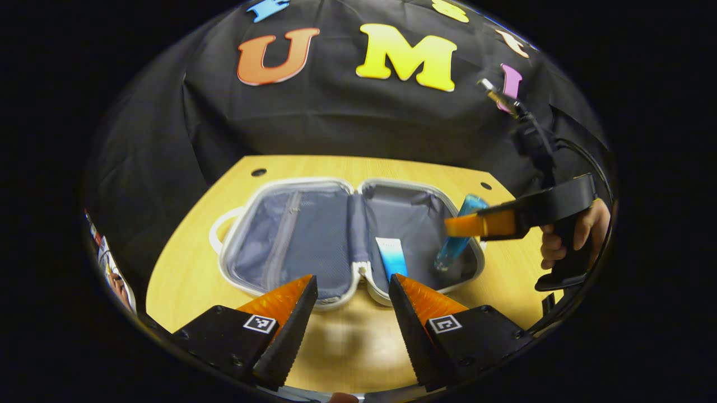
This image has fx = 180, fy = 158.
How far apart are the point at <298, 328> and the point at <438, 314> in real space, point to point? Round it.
8 cm
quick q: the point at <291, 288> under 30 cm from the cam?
yes
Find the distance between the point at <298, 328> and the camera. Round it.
7 cm
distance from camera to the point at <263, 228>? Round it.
27 cm
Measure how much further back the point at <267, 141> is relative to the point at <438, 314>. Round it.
45 cm
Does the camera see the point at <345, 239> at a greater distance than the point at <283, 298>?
yes
